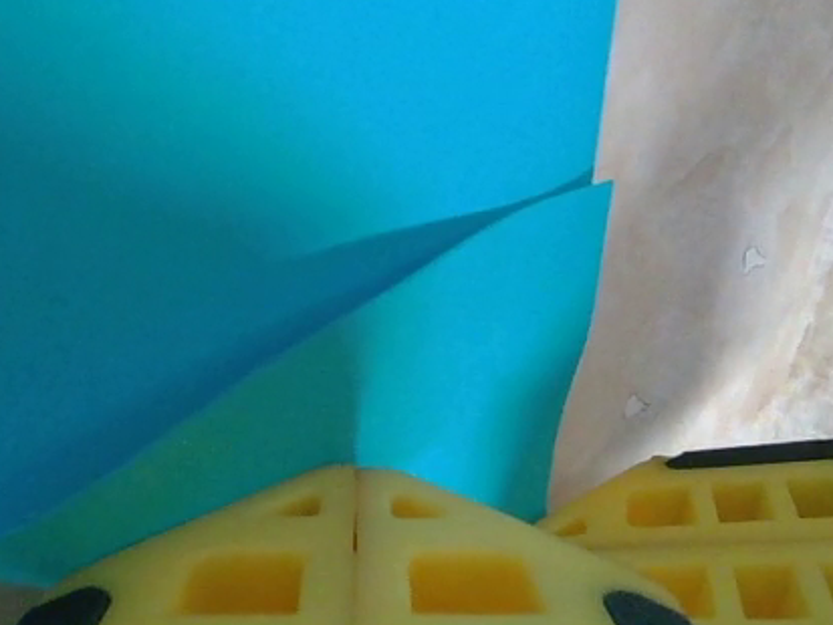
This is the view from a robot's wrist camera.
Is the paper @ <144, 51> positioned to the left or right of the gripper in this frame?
left
